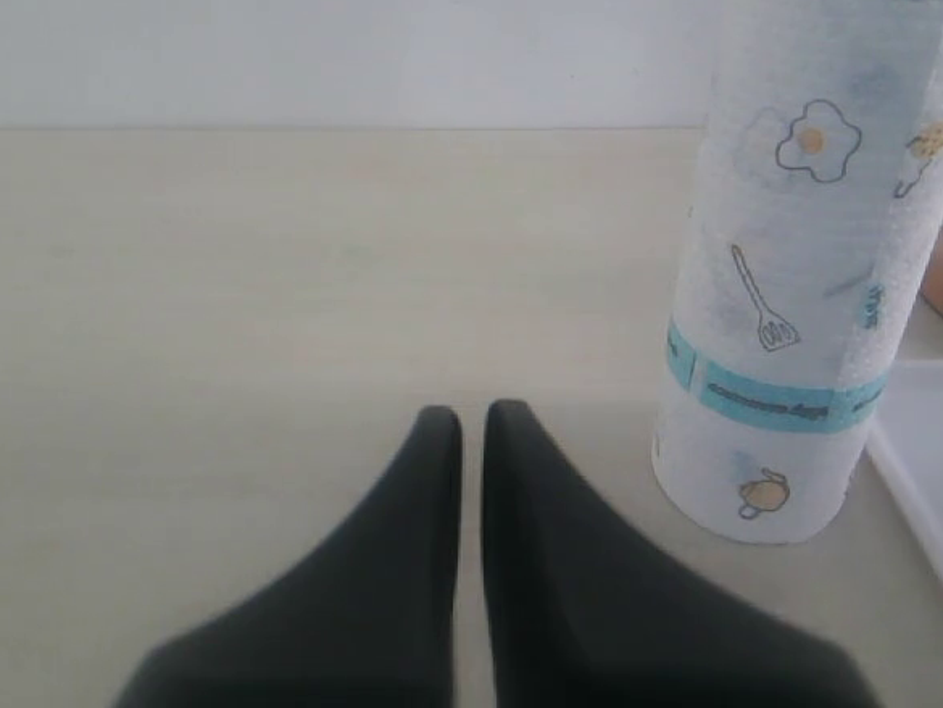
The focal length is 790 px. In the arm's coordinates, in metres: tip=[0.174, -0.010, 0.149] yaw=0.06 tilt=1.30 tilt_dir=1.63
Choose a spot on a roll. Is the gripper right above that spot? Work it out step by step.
Roll: at (806, 257)
Where the gripper would land: below the image
Offset right in the image ~ 0.104 m
Offset up in the image ~ 0.131 m
Image right, in the arm's axes = (cos(yaw), sin(yaw)) = (cos(0.06), sin(0.06)) = (0.998, 0.060)
Image up, in the arm's axes = (-sin(yaw), cos(yaw)) = (-0.060, 0.998)
Move = offset right * image right + offset up * image up = 0.104 * (0.998, 0.060) + 0.131 * (-0.060, 0.998) = (0.096, 0.137) m
New position = tip + move = (0.174, -0.010) + (0.096, 0.137) = (0.270, 0.127) m
Length of the move = sqrt(0.096**2 + 0.137**2) = 0.167 m
Lined up (within 0.02 m)? 0.167 >= 0.02, so no
